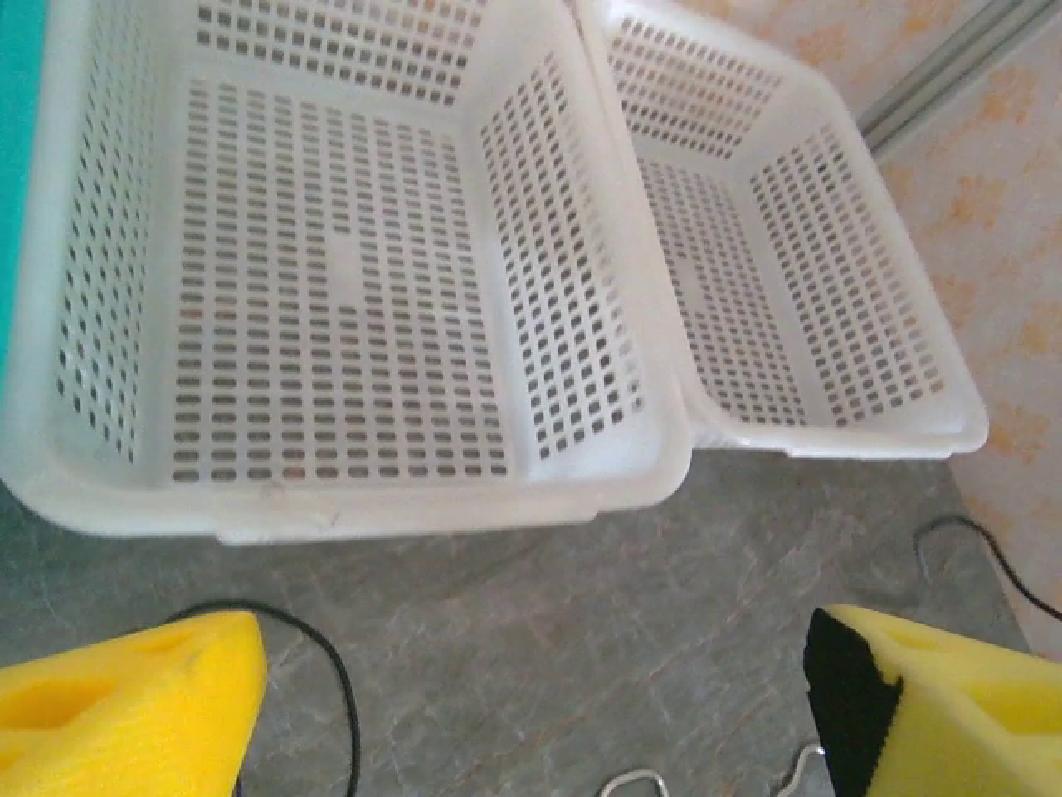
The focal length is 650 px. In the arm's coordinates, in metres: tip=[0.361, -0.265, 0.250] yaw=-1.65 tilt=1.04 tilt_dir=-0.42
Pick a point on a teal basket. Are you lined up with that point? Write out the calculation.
Teal basket: at (27, 48)
Going straight down, the gripper lands at: (274, 716)
Error right in the image ~ -0.138 m
Error up in the image ~ 0.210 m
Image right, in the arm's axes = (cos(yaw), sin(yaw)) = (cos(-1.65), sin(-1.65)) = (-0.079, -0.997)
Image up, in the arm's axes = (-sin(yaw), cos(yaw)) = (0.997, -0.079)
Move = error right * image right + error up * image up = -0.138 * (-0.079, -0.997) + 0.210 * (0.997, -0.079) = (0.220, 0.121) m
Target = tip + move = (0.361, -0.265) + (0.220, 0.121) = (0.581, -0.144) m
Length of the move = sqrt(0.220**2 + 0.121**2) = 0.251 m
Lined up (within 0.02 m)? 0.251 >= 0.02, so no
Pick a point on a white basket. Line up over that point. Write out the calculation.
White basket: at (334, 278)
Going straight down, the gripper lands at: (274, 716)
Error right in the image ~ -0.007 m (measured parallel to the ground, though from here the point appears right of the landing spot)
Error up in the image ~ 0.225 m
Image right, in the arm's axes = (cos(yaw), sin(yaw)) = (cos(-1.65), sin(-1.65)) = (-0.079, -0.997)
Image up, in the arm's axes = (-sin(yaw), cos(yaw)) = (0.997, -0.079)
Move = error right * image right + error up * image up = -0.007 * (-0.079, -0.997) + 0.225 * (0.997, -0.079) = (0.225, -0.011) m
Target = tip + move = (0.361, -0.265) + (0.225, -0.011) = (0.586, -0.276) m
Length of the move = sqrt(0.225**2 + (-0.011)**2) = 0.225 m
Lined up before the move (within 0.02 m)? 0.225 >= 0.02, so no
